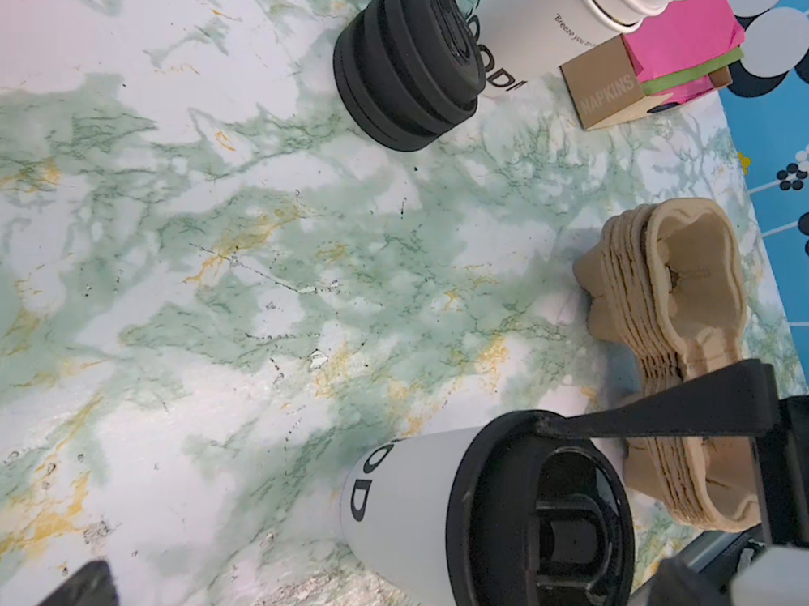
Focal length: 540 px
**Suppose the image were accidentally flipped left-to-right. On which side of centre would the cup seen at (537, 21) then be, right or left?**
left

**If the camera may only move in a straight line, which of the cup seen at (537, 21) or the black lid seen at (537, 535) is the longer trip to bump?**
the cup

**If this photo were flipped upside down, would the cup seen at (537, 21) appear below the black lid seen at (537, 535)?**
yes

**Say someone nudges the black lid seen at (537, 535) straight away from the middle of the picture. Would it slide right or left?**
right

**Sorting the cup seen at (537, 21) and the black lid seen at (537, 535) by pixel row counted from the top, smallest first, which ends up first in the list: the black lid seen at (537, 535) or the cup seen at (537, 21)?**
the cup

